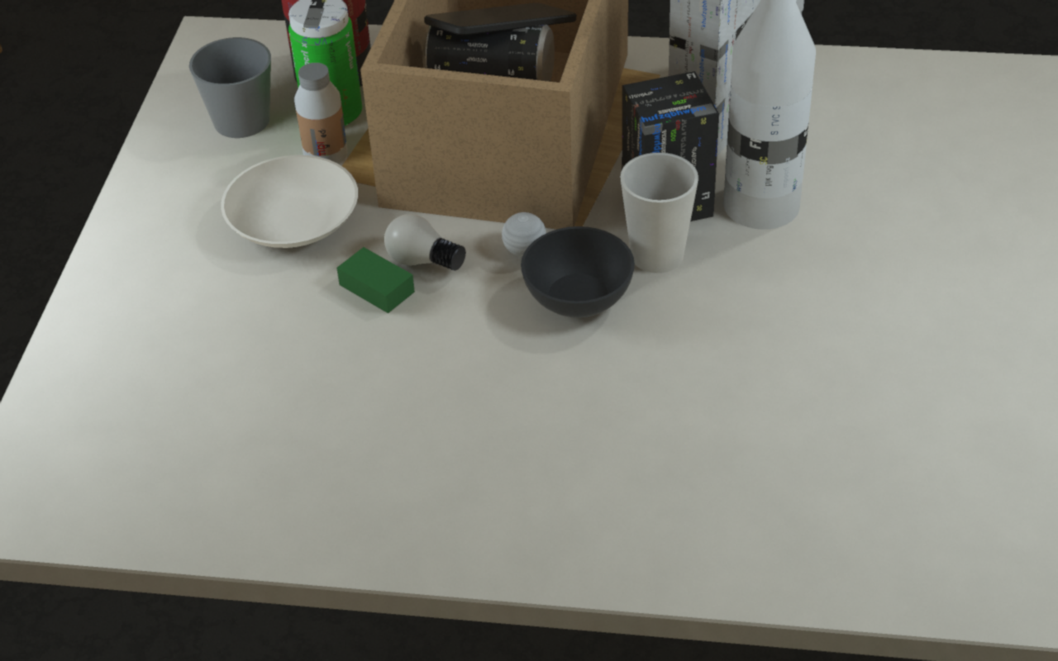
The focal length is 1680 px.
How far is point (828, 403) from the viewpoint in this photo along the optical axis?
1.484 m

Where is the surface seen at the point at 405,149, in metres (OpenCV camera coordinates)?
(-0.120, -0.176, 1.631)

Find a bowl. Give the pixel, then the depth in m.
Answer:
(289, 201), 1.700 m

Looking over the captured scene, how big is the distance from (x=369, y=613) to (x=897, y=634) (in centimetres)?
101.4

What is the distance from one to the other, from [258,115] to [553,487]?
583 millimetres

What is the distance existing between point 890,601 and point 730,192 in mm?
478

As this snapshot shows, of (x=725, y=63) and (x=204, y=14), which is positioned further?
(x=204, y=14)

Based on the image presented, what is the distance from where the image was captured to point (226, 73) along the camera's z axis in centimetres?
179.7

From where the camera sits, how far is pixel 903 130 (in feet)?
5.753

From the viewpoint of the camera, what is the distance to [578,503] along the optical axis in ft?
4.638

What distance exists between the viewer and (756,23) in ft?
4.966

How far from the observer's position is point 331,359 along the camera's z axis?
5.068 ft

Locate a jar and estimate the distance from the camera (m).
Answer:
(327,46), 1.709 m

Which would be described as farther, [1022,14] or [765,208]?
[1022,14]

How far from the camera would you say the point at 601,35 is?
1669mm

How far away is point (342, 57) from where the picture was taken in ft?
5.668

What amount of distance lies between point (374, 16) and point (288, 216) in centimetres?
154.5

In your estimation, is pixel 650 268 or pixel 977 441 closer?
pixel 977 441

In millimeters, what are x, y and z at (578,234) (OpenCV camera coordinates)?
(47, -92, 1600)
